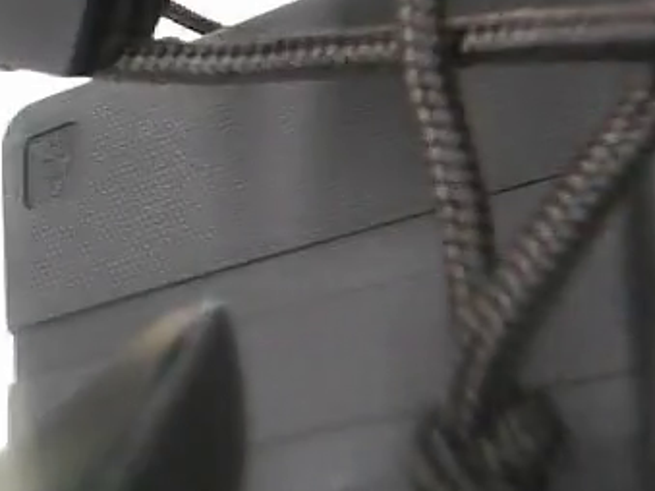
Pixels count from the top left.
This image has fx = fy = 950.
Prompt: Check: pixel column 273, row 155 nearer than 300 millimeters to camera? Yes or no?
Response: Yes.

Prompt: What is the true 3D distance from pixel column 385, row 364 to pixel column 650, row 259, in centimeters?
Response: Around 5 centimeters.

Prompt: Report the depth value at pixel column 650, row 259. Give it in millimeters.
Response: Around 167 millimeters.

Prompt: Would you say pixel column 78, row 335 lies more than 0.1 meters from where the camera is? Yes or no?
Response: Yes.

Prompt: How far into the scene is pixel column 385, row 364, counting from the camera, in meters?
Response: Around 0.19 meters.

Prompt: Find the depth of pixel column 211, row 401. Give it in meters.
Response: Around 0.11 meters.

